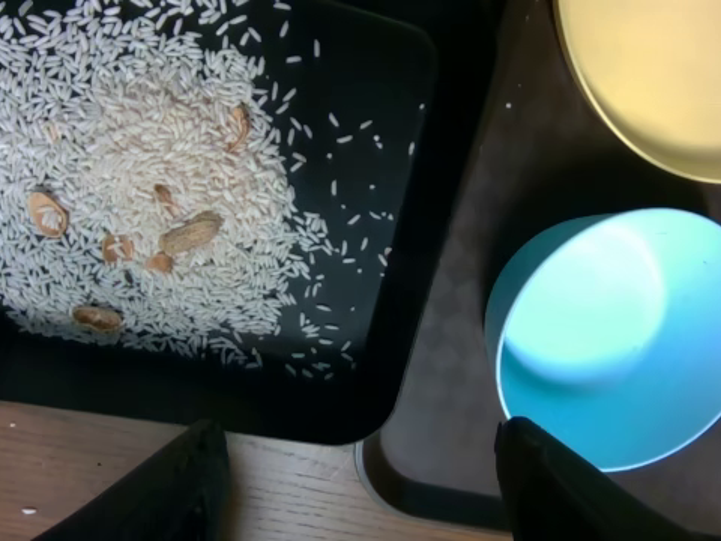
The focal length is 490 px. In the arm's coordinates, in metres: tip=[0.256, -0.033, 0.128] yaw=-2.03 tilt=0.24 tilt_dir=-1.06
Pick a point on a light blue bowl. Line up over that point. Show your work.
Light blue bowl: pixel (627, 314)
Spot straight below the gripper: (315, 269)
Offset right in the image ≈ 0.158 m
Offset up in the image ≈ -0.027 m
Image right, in the arm's axes = (cos(yaw), sin(yaw)) = (cos(-2.03), sin(-2.03)) = (-0.443, -0.896)
Image up, in the arm's axes = (-sin(yaw), cos(yaw)) = (0.896, -0.443)
Move = offset right × image right + offset up × image up = 0.158 × (-0.443, -0.896) + (-0.027) × (0.896, -0.443) = (-0.094, -0.130) m
New position = tip + move = (0.256, -0.033) + (-0.094, -0.130) = (0.162, -0.163) m
Distance to move = √((-0.094)² + (-0.130)²) = 0.160 m
Already lined up (within 0.02 m)? 0.160 ≥ 0.02, so no
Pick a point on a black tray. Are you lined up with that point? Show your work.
Black tray: pixel (409, 47)
Spot straight below the gripper: (315, 269)
Offset right in the image ≈ 0.040 m
Offset up in the image ≈ 0.096 m
Image right, in the arm's axes = (cos(yaw), sin(yaw)) = (cos(-2.03), sin(-2.03)) = (-0.443, -0.896)
Image up, in the arm's axes = (-sin(yaw), cos(yaw)) = (0.896, -0.443)
Move = offset right × image right + offset up × image up = 0.040 × (-0.443, -0.896) + 0.096 × (0.896, -0.443) = (0.068, -0.078) m
New position = tip + move = (0.256, -0.033) + (0.068, -0.078) = (0.324, -0.111) m
Distance to move = √(0.068² + (-0.078)²) = 0.103 m
Lined up (within 0.02 m)? 0.103 ≥ 0.02, so no
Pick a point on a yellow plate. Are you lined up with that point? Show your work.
Yellow plate: pixel (706, 72)
Spot straight below the gripper: (315, 269)
Offset right in the image ≈ 0.179 m
Offset up in the image ≈ 0.090 m
Image right, in the arm's axes = (cos(yaw), sin(yaw)) = (cos(-2.03), sin(-2.03)) = (-0.443, -0.896)
Image up, in the arm's axes = (-sin(yaw), cos(yaw)) = (0.896, -0.443)
Move = offset right × image right + offset up × image up = 0.179 × (-0.443, -0.896) + 0.090 × (0.896, -0.443) = (0.001, -0.200) m
New position = tip + move = (0.256, -0.033) + (0.001, -0.200) = (0.257, -0.233) m
Distance to move = √(0.001² + (-0.200)²) = 0.200 m
Lined up (within 0.02 m)? 0.200 ≥ 0.02, so no
